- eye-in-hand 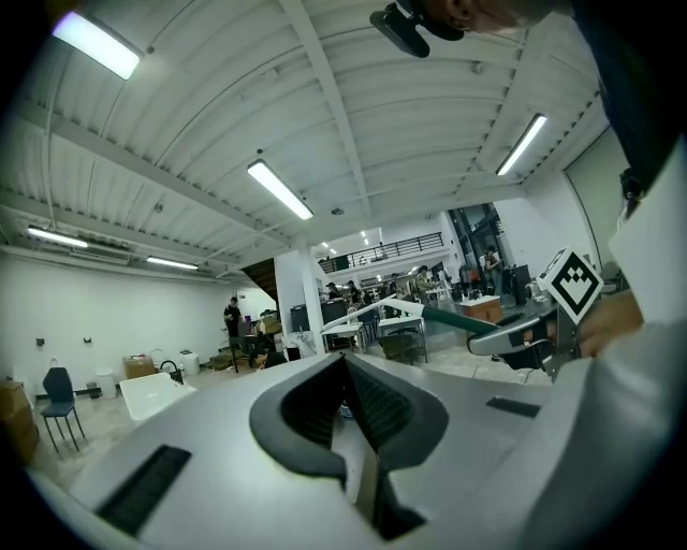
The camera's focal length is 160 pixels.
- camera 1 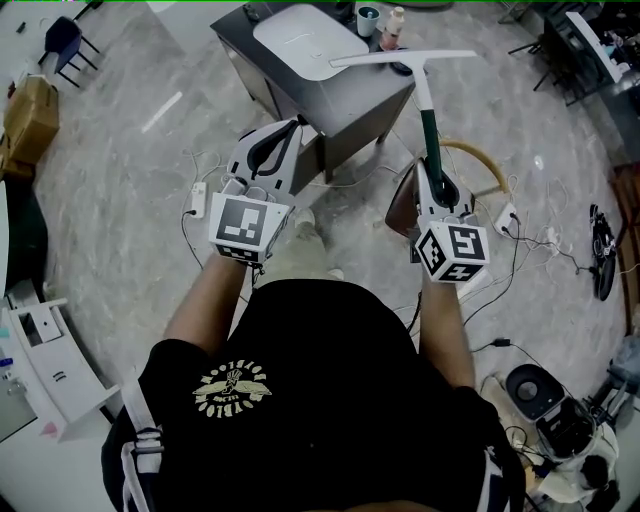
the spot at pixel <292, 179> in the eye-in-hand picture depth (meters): 1.96
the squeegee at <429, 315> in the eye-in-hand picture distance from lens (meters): 0.23
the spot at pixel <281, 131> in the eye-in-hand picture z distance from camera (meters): 1.24
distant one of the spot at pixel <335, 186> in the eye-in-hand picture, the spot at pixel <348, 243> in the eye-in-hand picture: spot at pixel <348, 243> in the eye-in-hand picture
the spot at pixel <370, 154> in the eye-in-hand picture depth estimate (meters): 1.75
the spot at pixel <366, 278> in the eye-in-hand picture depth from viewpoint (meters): 4.72
